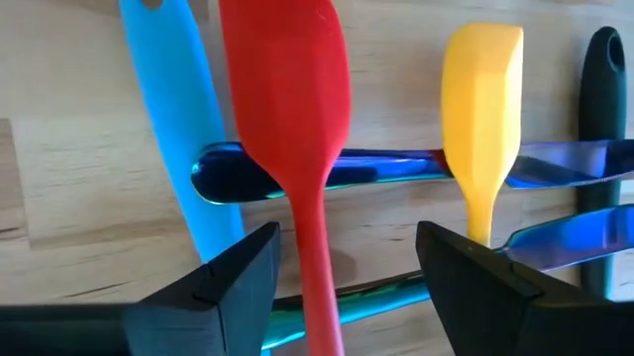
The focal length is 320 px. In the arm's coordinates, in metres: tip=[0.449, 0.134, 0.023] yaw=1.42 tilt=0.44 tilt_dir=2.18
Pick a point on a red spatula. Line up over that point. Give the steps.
Red spatula: pixel (292, 99)
Going straight down, the gripper lands at: (325, 216)
Error right in the image ≈ -0.020 m
Error up in the image ≈ 0.045 m
Image right, in the arm's axes = (cos(yaw), sin(yaw)) = (cos(1.42), sin(1.42)) = (0.150, 0.989)
Image up, in the arm's axes = (-sin(yaw), cos(yaw)) = (-0.989, 0.150)
Move = error right * image right + error up * image up = -0.020 * (0.150, 0.989) + 0.045 * (-0.989, 0.150) = (-0.048, -0.013) m
Goal = tip + move = (0.449, 0.134) + (-0.048, -0.013) = (0.401, 0.121) m
Length of the move = sqrt((-0.048)^2 + (-0.013)^2) = 0.050 m
Lined up to begin with (within 0.02 m)? 0.050 >= 0.02, so no
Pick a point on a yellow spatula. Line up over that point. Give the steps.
Yellow spatula: pixel (483, 99)
Going straight down, the gripper lands at: (325, 216)
Error right in the image ≈ 0.053 m
Error up in the image ≈ 0.049 m
Image right, in the arm's axes = (cos(yaw), sin(yaw)) = (cos(1.42), sin(1.42)) = (0.150, 0.989)
Image up, in the arm's axes = (-sin(yaw), cos(yaw)) = (-0.989, 0.150)
Move = error right * image right + error up * image up = 0.053 * (0.150, 0.989) + 0.049 * (-0.989, 0.150) = (-0.041, 0.060) m
Goal = tip + move = (0.449, 0.134) + (-0.041, 0.060) = (0.408, 0.194) m
Length of the move = sqrt((-0.041)^2 + 0.060^2) = 0.073 m
Lined up to begin with (within 0.02 m)? 0.073 >= 0.02, so no
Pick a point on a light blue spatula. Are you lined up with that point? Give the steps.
Light blue spatula: pixel (169, 99)
Going straight down, the gripper lands at: (325, 216)
Error right in the image ≈ -0.057 m
Error up in the image ≈ 0.045 m
Image right, in the arm's axes = (cos(yaw), sin(yaw)) = (cos(1.42), sin(1.42)) = (0.150, 0.989)
Image up, in the arm's axes = (-sin(yaw), cos(yaw)) = (-0.989, 0.150)
Move = error right * image right + error up * image up = -0.057 * (0.150, 0.989) + 0.045 * (-0.989, 0.150) = (-0.053, -0.050) m
Goal = tip + move = (0.449, 0.134) + (-0.053, -0.050) = (0.396, 0.084) m
Length of the move = sqrt((-0.053)^2 + (-0.050)^2) = 0.073 m
Lined up (within 0.02 m)? 0.073 >= 0.02, so no
